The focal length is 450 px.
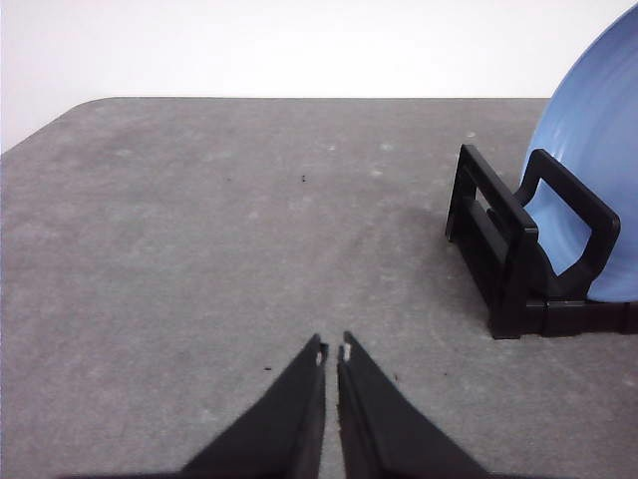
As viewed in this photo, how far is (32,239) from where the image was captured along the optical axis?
369 millimetres

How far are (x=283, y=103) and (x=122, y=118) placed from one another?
0.22 meters

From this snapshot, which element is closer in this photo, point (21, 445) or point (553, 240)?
point (21, 445)

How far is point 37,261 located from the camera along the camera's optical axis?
0.34 m

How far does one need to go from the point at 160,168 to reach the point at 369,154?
0.23 metres

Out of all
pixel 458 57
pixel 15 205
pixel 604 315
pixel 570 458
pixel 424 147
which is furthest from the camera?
pixel 458 57

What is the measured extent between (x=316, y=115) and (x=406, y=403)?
582 millimetres

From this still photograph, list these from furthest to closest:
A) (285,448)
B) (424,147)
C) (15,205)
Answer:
(424,147) > (15,205) > (285,448)

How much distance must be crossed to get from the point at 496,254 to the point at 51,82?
0.71m

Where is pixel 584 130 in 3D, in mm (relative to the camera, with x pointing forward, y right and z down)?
(344, 191, -82)

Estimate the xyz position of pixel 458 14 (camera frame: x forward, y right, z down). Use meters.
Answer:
(0.632, 0.175, -0.311)

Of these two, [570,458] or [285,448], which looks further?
[570,458]

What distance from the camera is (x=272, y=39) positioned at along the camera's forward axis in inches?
25.66

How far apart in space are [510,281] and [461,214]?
0.10 m

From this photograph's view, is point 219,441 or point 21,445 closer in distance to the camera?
point 219,441

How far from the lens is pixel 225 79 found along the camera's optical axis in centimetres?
68.3

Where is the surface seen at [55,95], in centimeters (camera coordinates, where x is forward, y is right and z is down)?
(69.6, -42.3, -21.9)

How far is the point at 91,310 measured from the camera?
29.9 cm

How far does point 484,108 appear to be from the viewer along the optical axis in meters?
0.65

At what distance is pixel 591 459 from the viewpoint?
213 mm

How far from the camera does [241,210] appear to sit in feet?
1.35

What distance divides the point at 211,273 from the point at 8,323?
0.13 m

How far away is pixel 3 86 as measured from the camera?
0.69 m
